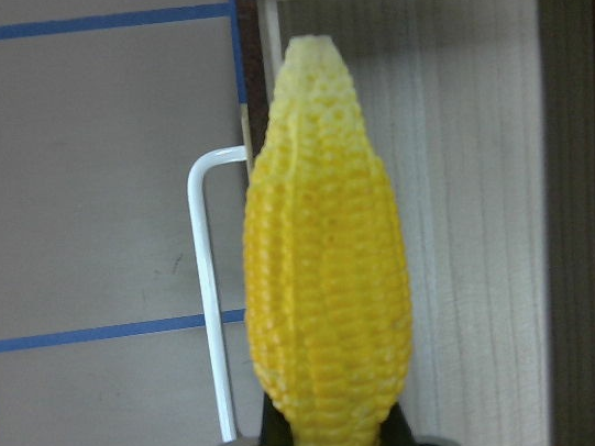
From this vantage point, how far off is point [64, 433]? 413 mm
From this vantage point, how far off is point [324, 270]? 125 mm
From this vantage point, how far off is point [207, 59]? 386 mm
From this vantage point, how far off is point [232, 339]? 418 mm
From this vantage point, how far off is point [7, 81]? 373 mm
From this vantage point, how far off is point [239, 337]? 418 mm
